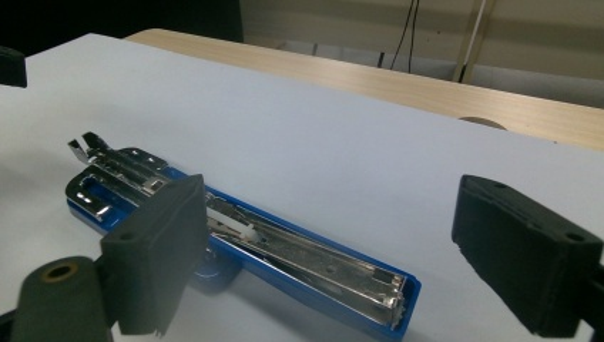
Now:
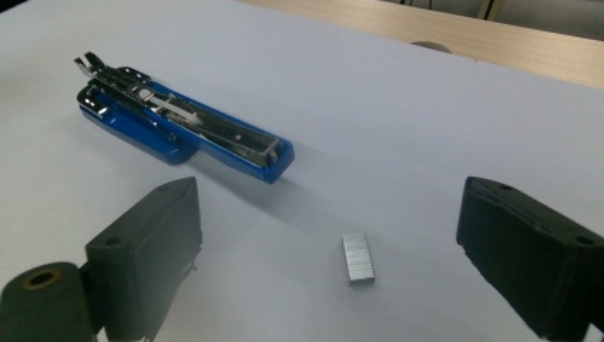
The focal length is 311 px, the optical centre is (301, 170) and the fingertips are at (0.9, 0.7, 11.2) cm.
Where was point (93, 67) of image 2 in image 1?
[91, 151]
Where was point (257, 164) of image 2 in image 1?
[376, 319]
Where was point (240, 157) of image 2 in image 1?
[342, 303]
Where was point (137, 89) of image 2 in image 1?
[157, 183]
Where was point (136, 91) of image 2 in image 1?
[155, 187]
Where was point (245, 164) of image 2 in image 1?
[351, 315]
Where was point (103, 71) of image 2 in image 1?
[104, 156]
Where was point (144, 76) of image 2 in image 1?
[159, 160]
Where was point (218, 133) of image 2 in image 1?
[295, 259]
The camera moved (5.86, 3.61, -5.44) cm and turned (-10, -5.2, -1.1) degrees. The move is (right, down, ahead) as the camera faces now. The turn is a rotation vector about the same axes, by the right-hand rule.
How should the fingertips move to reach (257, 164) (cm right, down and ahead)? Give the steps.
In image 1: (376, 319)
Lens distortion: small
Without the rotation = (376, 319) rotated by (10, 5.2, 1.1) degrees = (398, 261)
Parallax in x = 398 − 257 = 141 px
Pixels from centre = 398 − 301 = 97 px
Depth = (focal length × move right − pixels from centre × move ahead) ÷ parallax = (311 × 5.86 − 97 × (-5.44)) ÷ 141 = (1822.46 − (-527.68)) ÷ 141 = 2350.14 ÷ 141 = 16.7 cm
Right of the camera = (x − centre x) × depth ÷ focal length = (257 − 301) × 16.7 ÷ 311 = -2.4 cm
Down from the camera = (y − centre y) × depth ÷ focal length = (164 − 170) × 16.7 ÷ 311 = -0.3 cm
From the fingertips = (right, down, depth) − fingertips = (-2.4, -0.3, 16.7) − (0.9, 0.7, 11.2) = (-3.3, -1.0, 5.5) cm
Between the fingers? no
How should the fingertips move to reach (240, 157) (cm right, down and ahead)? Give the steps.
In image 1: (342, 303)
Lens distortion: small
Without the rotation = (342, 303) rotated by (10, 5.2, 1.1) degrees = (366, 245)
Parallax in x = 366 − 240 = 126 px
Pixels from centre = 366 − 301 = 65 px
Depth = (focal length × move right − pixels from centre × move ahead) ÷ parallax = (311 × 5.86 − 65 × (-5.44)) ÷ 126 = (1822.46 − (-353.6)) ÷ 126 = 2176.06 ÷ 126 = 17.3 cm
Right of the camera = (x − centre x) × depth ÷ focal length = (240 − 301) × 17.3 ÷ 311 = -3.4 cm
Down from the camera = (y − centre y) × depth ÷ focal length = (157 − 170) × 17.3 ÷ 311 = -0.7 cm
From the fingertips = (right, down, depth) − fingertips = (-3.4, -0.7, 17.3) − (0.9, 0.7, 11.2) = (-4.3, -1.4, 6.1) cm
Between the fingers? no
